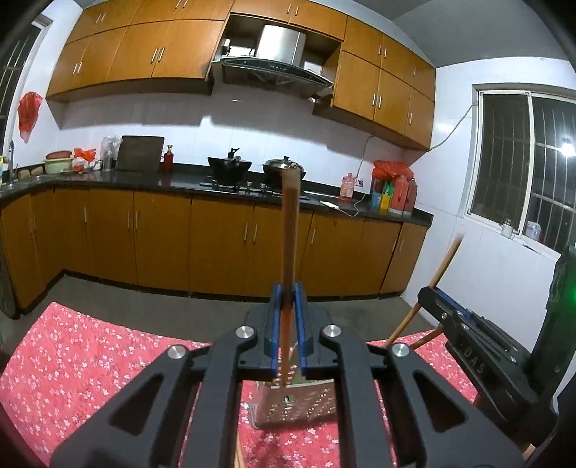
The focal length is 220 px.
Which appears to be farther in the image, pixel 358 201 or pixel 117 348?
pixel 358 201

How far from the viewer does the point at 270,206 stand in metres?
1.343

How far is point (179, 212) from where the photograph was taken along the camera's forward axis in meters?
1.208

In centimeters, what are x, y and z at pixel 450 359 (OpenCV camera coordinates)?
(44.3, 33.6, 40.3)

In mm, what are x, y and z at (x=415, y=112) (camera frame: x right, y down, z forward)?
(1193, -1139, 1576)

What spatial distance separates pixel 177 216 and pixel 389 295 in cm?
197.6

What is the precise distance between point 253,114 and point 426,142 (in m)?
1.646

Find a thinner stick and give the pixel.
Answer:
(437, 279)

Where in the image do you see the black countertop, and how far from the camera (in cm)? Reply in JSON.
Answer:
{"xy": [144, 180], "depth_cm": 118.9}

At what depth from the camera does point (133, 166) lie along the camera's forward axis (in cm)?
143.8

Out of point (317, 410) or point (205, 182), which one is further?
point (205, 182)

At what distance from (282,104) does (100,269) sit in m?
1.952

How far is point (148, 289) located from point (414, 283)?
229.7 centimetres

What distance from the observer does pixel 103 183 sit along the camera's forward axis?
1.006 metres

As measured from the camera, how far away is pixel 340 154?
6.344ft

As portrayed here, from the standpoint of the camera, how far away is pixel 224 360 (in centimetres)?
6.2

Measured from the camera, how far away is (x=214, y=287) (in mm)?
1430

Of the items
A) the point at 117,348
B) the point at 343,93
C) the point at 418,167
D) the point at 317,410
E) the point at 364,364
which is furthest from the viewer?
the point at 418,167

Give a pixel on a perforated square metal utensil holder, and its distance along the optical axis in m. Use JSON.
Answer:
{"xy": [295, 407], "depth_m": 0.215}

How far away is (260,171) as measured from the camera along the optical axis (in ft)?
5.929

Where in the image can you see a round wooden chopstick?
(290, 230)
